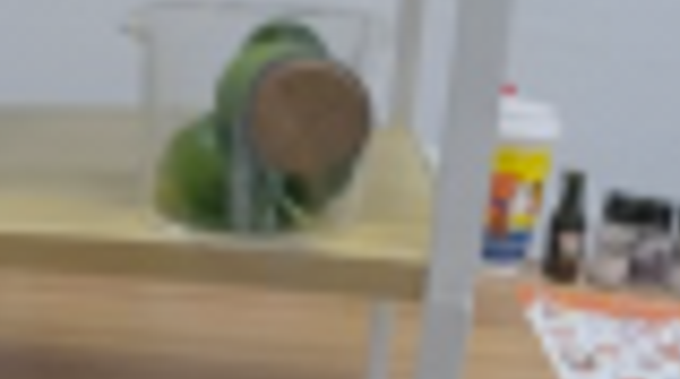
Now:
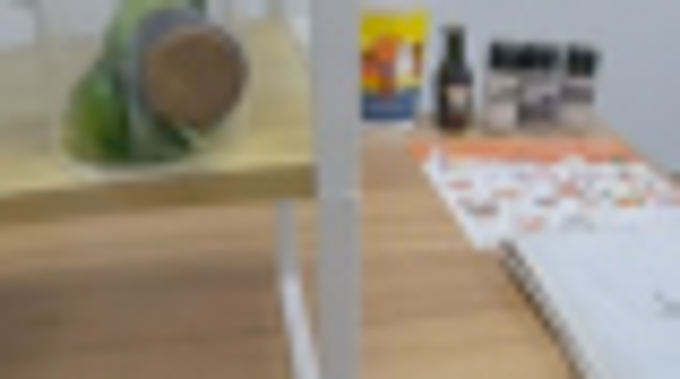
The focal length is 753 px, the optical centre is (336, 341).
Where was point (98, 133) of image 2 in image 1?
[194, 190]
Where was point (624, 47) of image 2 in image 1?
out of view
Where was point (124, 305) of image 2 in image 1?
out of view
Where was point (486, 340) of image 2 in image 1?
out of view
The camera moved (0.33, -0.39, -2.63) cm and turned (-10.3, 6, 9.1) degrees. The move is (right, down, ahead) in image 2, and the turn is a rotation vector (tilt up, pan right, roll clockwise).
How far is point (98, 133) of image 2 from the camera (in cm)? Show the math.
In image 1: (194, 190)
Lens distortion: too large to triangulate
Depth by eye ≈ 18.4 cm
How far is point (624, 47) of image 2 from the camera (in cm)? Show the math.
In image 1: out of view, so can't triangulate
Depth by eye ≈ 205.8 cm
